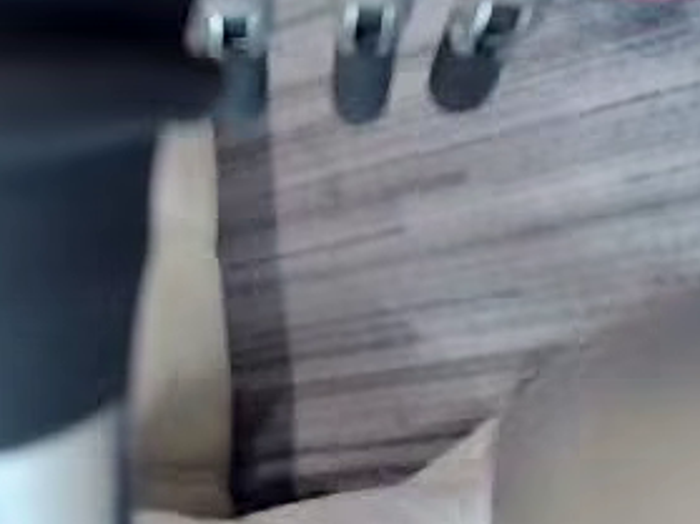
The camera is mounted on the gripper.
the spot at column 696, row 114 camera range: 24.5 in
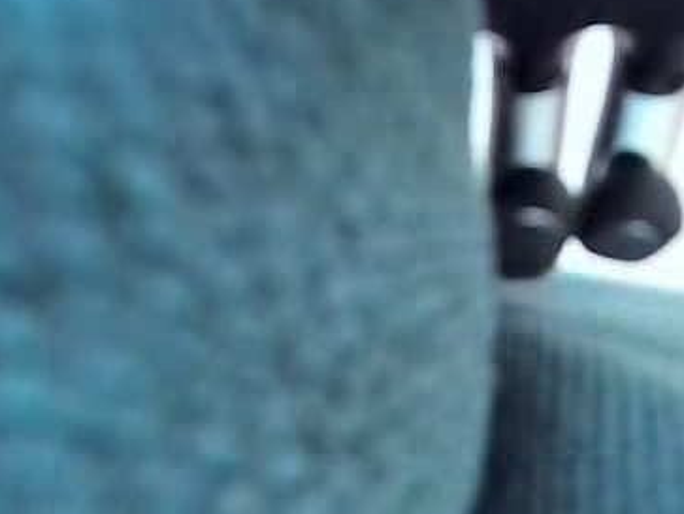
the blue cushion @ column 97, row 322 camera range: 1.6 in
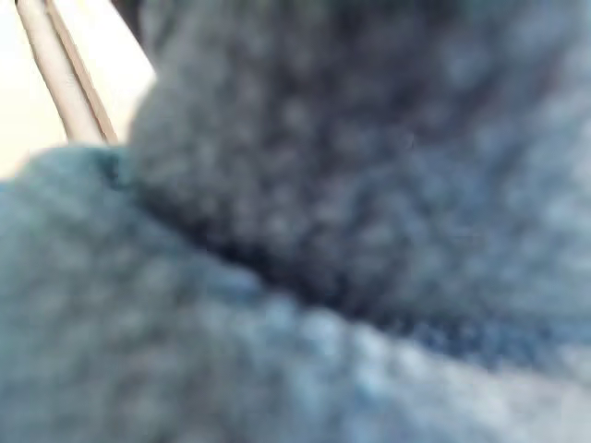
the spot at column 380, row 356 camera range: 1.8 in
